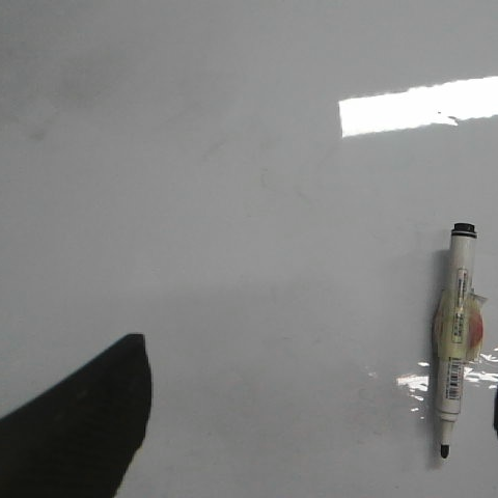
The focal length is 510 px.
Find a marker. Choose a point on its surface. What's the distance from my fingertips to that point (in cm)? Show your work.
Where the fingertips would meet: pixel (324, 373), depth ≈ 11.6 cm
Marker: pixel (458, 324), depth ≈ 30.4 cm
Forward = object depth - fingertip depth = 30.4 - 11.6 = 18.8 cm
Right of the fingertips ≈ 7.8 cm
Down from the fingertips ≈ 2.4 cm
Distance = sqrt(forward^2 + right^2 + down^2) = sqrt(18.8^2 + 7.8^2 + 2.4^2) = 20.5 cm
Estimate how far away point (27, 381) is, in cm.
32.6
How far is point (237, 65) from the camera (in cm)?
36.7
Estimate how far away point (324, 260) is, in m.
0.339
